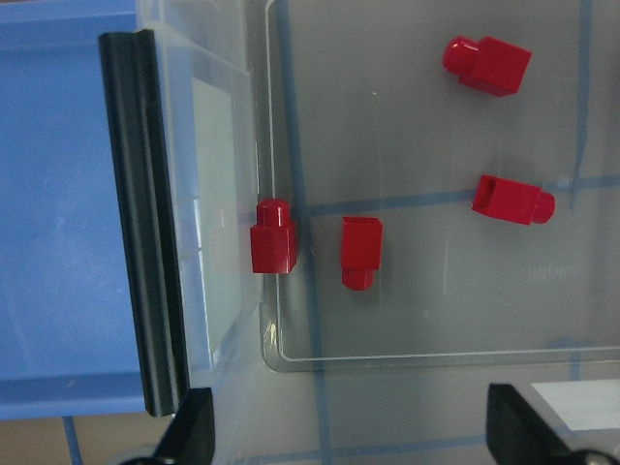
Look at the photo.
> Please tell me how long the red block seen at column 489, row 65 is. (in cm)
6.0 centimetres
